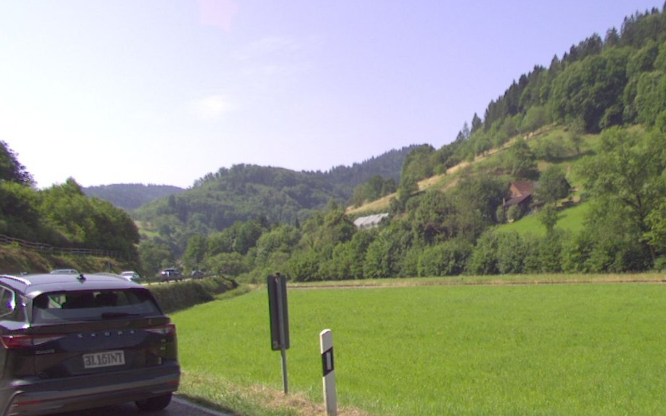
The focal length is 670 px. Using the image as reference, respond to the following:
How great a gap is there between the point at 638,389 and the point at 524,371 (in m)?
5.71

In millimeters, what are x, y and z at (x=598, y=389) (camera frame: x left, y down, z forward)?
(-6797, 4509, 15965)

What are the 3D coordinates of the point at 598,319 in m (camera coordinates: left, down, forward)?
(-13.80, 5.54, 32.72)

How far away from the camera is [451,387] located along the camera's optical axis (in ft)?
60.7

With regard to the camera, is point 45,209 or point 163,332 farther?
point 45,209

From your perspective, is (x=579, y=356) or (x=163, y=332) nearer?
(x=163, y=332)

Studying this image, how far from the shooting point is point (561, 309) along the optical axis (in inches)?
1533

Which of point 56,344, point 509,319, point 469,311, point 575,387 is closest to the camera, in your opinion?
point 56,344

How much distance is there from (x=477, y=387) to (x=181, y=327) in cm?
1351

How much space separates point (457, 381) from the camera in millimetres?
19612

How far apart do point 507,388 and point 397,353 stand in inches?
412

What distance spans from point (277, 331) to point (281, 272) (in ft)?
2.51

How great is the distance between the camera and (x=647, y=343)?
2362 centimetres

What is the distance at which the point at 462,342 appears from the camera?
29356 millimetres

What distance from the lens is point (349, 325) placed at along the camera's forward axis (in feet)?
139

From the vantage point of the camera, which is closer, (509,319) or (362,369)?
(362,369)

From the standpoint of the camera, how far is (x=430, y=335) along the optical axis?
33.0m

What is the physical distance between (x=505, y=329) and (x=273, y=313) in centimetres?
2433

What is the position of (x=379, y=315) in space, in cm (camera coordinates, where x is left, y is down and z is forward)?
(-341, 754, 4779)

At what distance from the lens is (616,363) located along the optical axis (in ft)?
64.5

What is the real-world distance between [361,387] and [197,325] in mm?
13534

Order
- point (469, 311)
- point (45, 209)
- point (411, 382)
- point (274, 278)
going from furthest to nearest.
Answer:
point (45, 209) > point (469, 311) > point (411, 382) > point (274, 278)

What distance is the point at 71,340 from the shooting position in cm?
581
